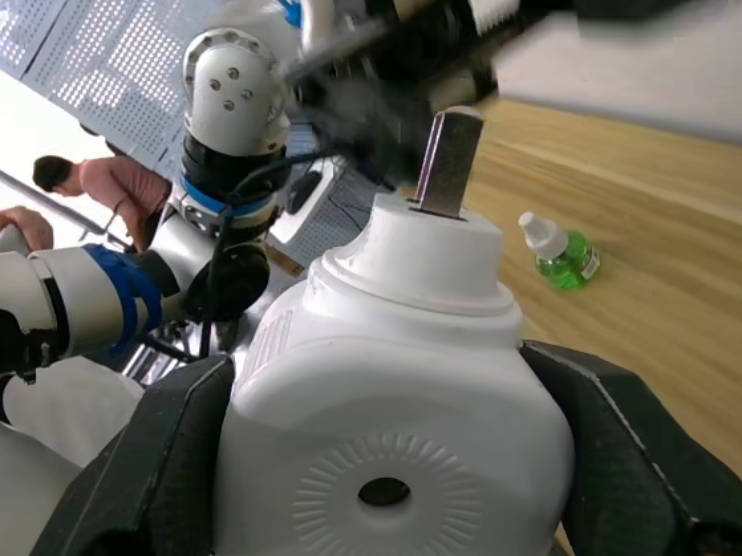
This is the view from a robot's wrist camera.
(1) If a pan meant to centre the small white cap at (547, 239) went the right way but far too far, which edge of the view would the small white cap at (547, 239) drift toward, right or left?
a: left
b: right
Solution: a
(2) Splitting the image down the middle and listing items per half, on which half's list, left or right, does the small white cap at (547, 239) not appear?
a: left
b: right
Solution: a
